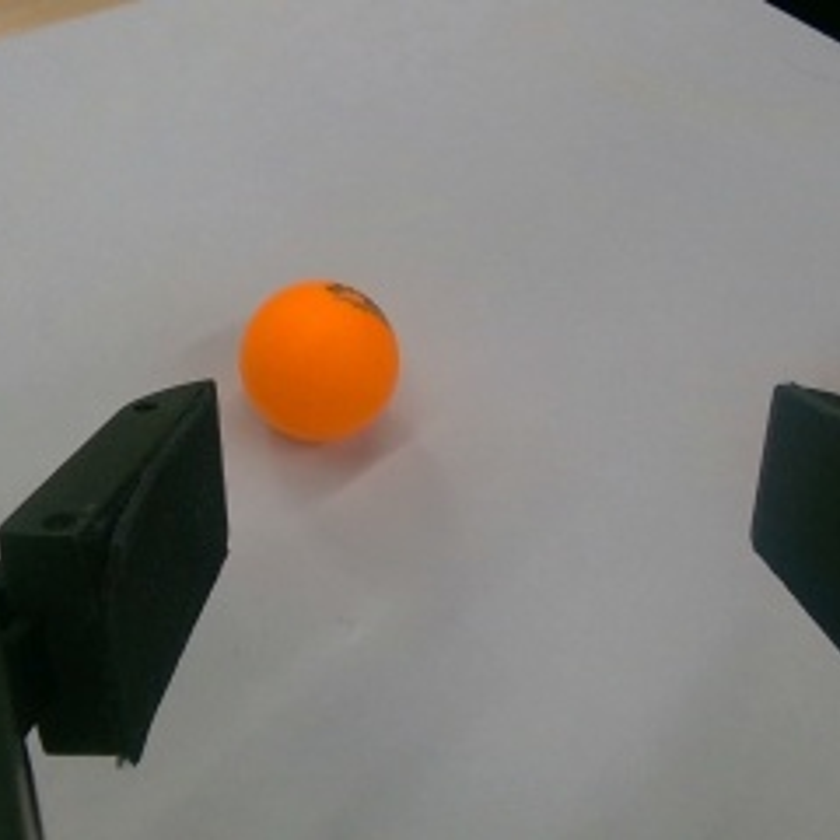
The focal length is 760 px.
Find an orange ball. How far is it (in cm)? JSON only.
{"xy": [316, 358], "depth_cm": 17.9}
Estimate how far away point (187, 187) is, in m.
0.251
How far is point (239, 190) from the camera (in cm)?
25.5
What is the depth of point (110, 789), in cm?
15.0
